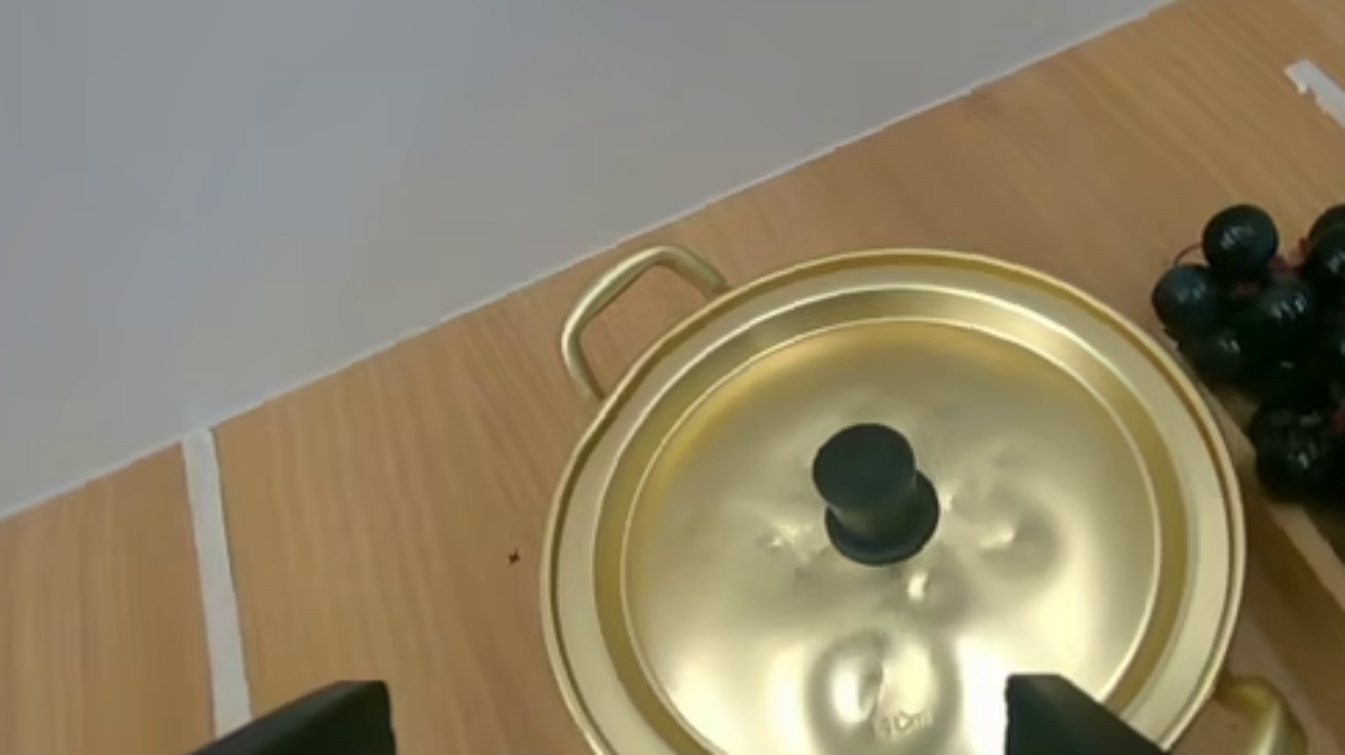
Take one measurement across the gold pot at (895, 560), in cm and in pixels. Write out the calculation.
Physical size: about 16.9 cm
Edge pixels: (543, 560), (1241, 573)
Size in the image = sqrt((1241 - 543)^2 + (573 - 560)^2) = 698 px
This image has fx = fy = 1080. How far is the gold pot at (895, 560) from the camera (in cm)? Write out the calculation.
Distance = focal length * physical size / size in the image = 1080 * 16.9 / 698 = 26.1 cm
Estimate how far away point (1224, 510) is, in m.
0.252
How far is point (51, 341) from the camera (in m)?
0.370
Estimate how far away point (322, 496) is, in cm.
40.0
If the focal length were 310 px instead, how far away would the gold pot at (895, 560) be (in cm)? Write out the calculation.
Distance = focal length * physical size / size in the image = 310 * 16.9 / 698 = 7.5 cm
